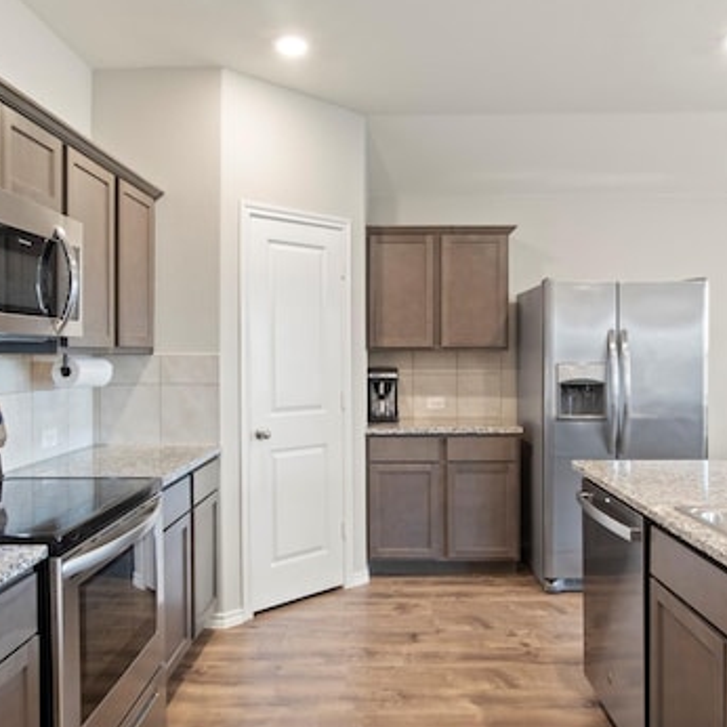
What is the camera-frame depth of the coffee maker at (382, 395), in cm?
429.3
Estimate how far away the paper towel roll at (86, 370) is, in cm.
252.1
